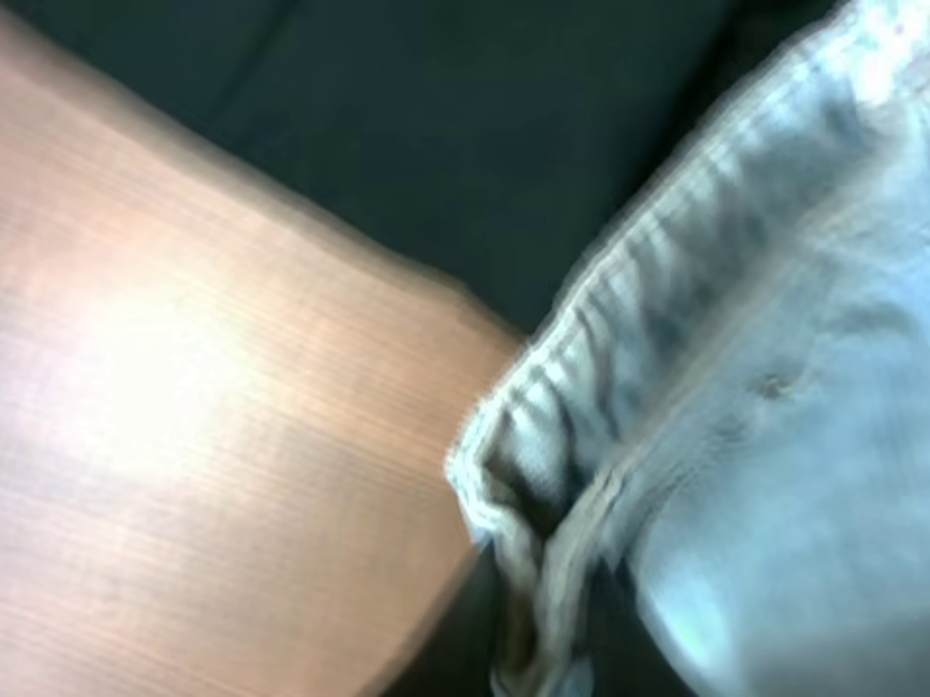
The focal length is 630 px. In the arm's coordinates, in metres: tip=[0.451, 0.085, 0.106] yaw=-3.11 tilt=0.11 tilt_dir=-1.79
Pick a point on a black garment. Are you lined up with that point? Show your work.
Black garment: at (462, 119)
Going straight down, the gripper lands at: (535, 329)
Gap right in the image ~ -0.018 m
Gap up in the image ~ 0.065 m
Image right, in the arm's axes = (cos(yaw), sin(yaw)) = (cos(-3.11), sin(-3.11)) = (-1.000, -0.032)
Image up, in the arm's axes = (-sin(yaw), cos(yaw)) = (0.032, -1.000)
Move = gap right * image right + gap up * image up = -0.018 * (-1.000, -0.032) + 0.065 * (0.032, -1.000) = (0.020, -0.064) m
Target = tip + move = (0.451, 0.085) + (0.020, -0.064) = (0.471, 0.021) m
Length of the move = sqrt(0.020**2 + (-0.064)**2) = 0.067 m
Lined up (within 0.02 m)? 0.067 >= 0.02, so no
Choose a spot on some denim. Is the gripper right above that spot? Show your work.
Denim: at (824, 413)
Going straight down, the gripper lands at: (535, 329)
Gap right in the image ~ 0.088 m
Gap up in the image ~ -0.020 m
Image right, in the arm's axes = (cos(yaw), sin(yaw)) = (cos(-3.11), sin(-3.11)) = (-1.000, -0.032)
Image up, in the arm's axes = (-sin(yaw), cos(yaw)) = (0.032, -1.000)
Move = gap right * image right + gap up * image up = 0.088 * (-1.000, -0.032) + (-0.020) * (0.032, -1.000) = (-0.089, 0.017) m
Target = tip + move = (0.451, 0.085) + (-0.089, 0.017) = (0.362, 0.102) m
Length of the move = sqrt((-0.089)**2 + 0.017**2) = 0.091 m
Lined up (within 0.02 m)? 0.091 >= 0.02, so no
